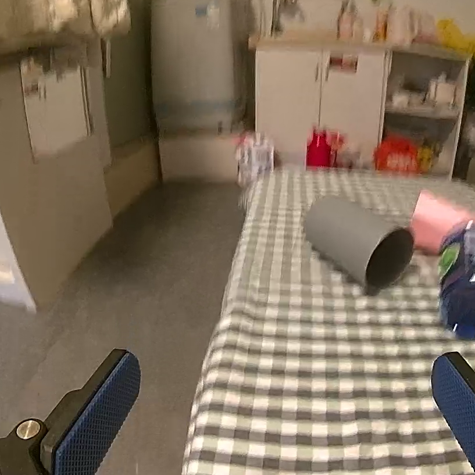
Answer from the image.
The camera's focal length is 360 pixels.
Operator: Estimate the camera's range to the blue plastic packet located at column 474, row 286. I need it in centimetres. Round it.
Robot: 26 cm
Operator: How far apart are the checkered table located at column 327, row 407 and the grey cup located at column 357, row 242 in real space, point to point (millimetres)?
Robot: 152 mm
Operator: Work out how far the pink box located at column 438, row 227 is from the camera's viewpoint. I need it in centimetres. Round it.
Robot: 36 cm
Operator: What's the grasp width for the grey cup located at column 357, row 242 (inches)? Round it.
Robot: 3 in
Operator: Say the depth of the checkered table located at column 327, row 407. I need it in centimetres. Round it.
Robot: 23 cm
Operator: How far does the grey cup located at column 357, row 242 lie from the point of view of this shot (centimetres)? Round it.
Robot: 32 cm
